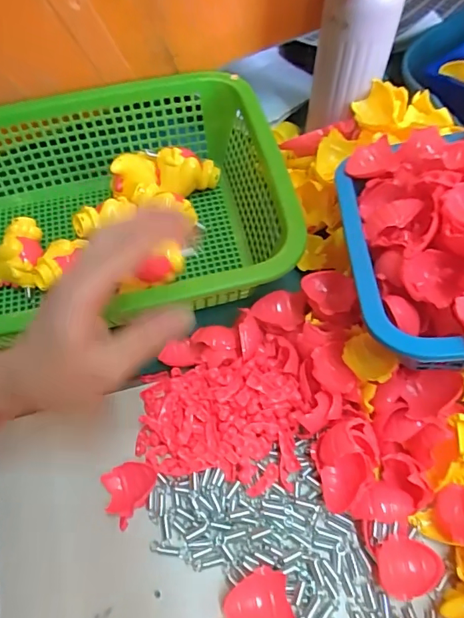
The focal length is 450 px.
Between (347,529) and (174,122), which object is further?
(174,122)

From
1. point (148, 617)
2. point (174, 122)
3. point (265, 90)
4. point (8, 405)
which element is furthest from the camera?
point (265, 90)

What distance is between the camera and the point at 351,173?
38.7cm

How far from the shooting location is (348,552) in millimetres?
321

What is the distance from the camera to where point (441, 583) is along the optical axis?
311 mm

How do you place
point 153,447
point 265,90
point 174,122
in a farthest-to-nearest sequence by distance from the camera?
point 265,90 > point 174,122 > point 153,447

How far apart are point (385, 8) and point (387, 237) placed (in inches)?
8.39

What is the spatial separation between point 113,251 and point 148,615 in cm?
25.9

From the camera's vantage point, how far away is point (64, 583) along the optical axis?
0.320 meters

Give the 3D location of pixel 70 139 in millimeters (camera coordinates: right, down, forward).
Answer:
(-174, -179, 485)

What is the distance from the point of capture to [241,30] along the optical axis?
511mm

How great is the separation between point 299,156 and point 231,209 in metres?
0.090

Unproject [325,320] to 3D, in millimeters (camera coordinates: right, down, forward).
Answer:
(75, 12, 371)

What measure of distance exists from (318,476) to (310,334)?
0.111 m

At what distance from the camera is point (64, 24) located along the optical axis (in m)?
0.416

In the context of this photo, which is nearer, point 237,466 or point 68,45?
point 237,466

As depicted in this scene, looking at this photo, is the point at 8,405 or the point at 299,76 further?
the point at 299,76

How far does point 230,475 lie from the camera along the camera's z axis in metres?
0.341

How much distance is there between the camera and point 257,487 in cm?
33.8

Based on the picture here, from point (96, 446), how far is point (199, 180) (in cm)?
29.1

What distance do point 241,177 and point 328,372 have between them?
0.779 feet

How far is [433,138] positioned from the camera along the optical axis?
0.381m

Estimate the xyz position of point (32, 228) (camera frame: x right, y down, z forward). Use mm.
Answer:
(-196, -77, 434)
